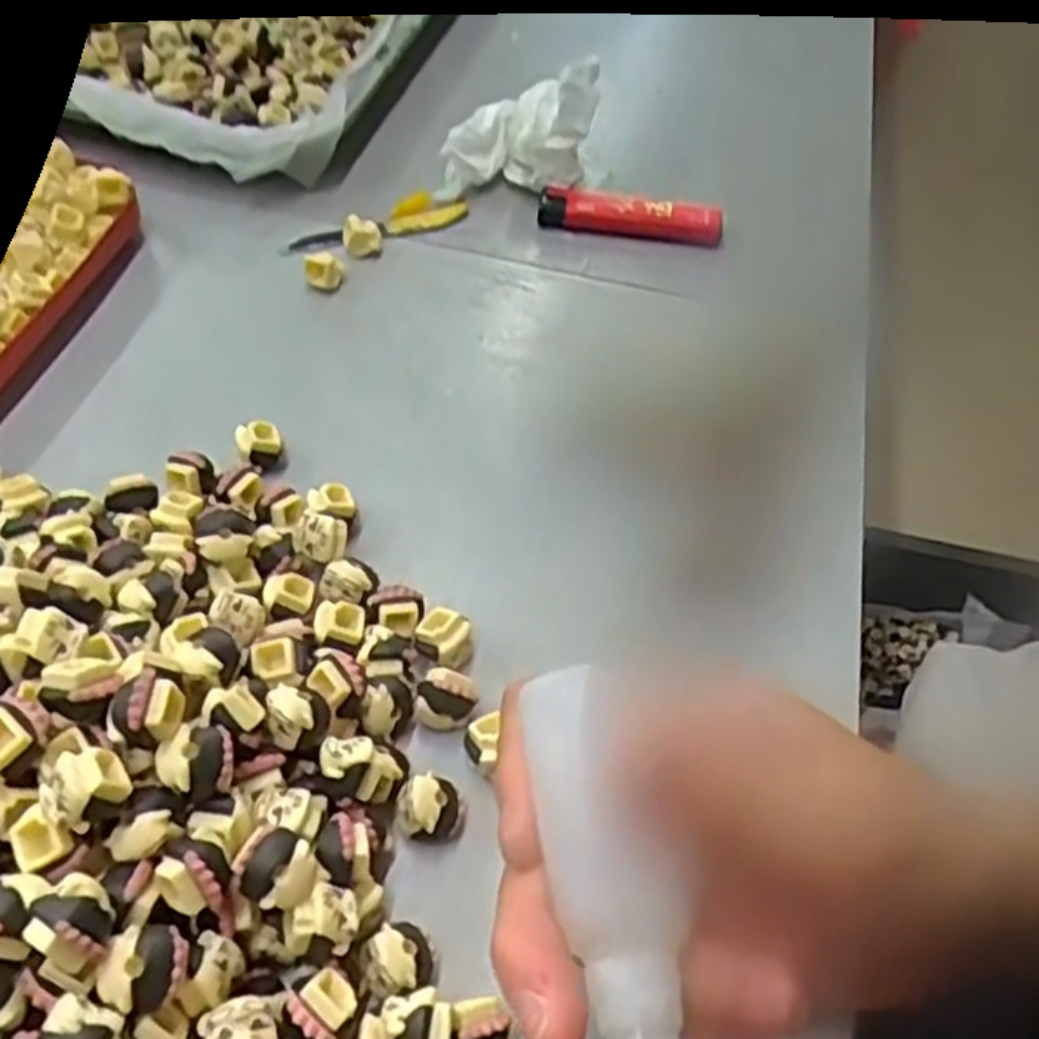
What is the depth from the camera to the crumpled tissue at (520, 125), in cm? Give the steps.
Opposite edges: (435, 192), (594, 116)
Physical size across the line of sight: about 7.9 cm
Size in the image = sqrt((594 - 435)^2 + (192 - 116)^2) = 176 px
Focal length: about 980 px
Depth = focal length * physical size / size in the image = 980 * 7.9 / 176 = 44.0 cm
